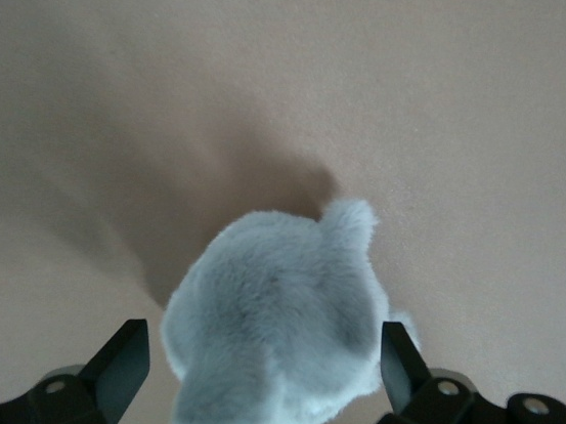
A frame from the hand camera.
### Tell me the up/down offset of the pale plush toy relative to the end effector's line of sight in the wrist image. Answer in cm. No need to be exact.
It's 2 centimetres up.

